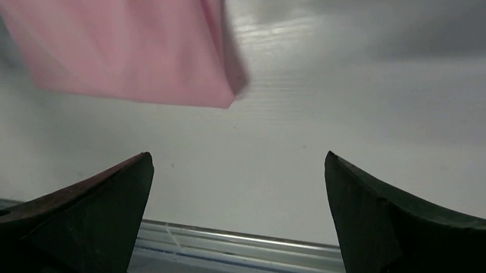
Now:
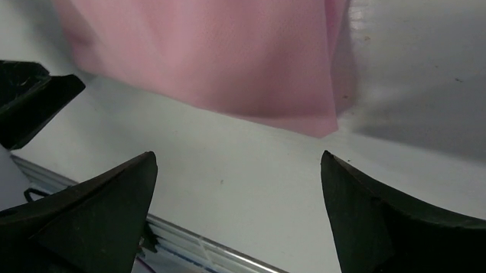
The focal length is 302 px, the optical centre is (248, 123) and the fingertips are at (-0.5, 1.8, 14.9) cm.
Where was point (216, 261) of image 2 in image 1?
[183, 243]
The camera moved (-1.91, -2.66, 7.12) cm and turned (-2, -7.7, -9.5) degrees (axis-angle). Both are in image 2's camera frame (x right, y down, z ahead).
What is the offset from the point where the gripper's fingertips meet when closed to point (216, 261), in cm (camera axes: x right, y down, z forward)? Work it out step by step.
Match in image 1: (183, 243)
Lens distortion: small
With the camera's turn undone = (183, 243) rotated by (2, 7.7, 9.5) degrees = (208, 220)
Parallax in y = 220 - 261 = -41 px
Pixels from centre = 220 - 123 = 97 px
Depth = (focal length * move down - pixels from centre * move ahead) / parallax = (302 * (-2.66) - 97 * 7.12) / (-41) = (-803.32 - 690.64) / (-41) = -1493.96 / (-41) = 36.4 cm
Right of the camera = (x - centre x) * depth / focal length = (216 - 248) * 36.4 / 302 = -3.9 cm
Down from the camera = (y - centre y) * depth / focal length = (261 - 123) * 36.4 / 302 = 16.6 cm
From the fingertips = (right, down, depth) - fingertips = (-3.9, 16.6, 36.4) - (-0.5, 1.8, 14.9) = (-3.4, 14.8, 21.5) cm
Between the fingers? no
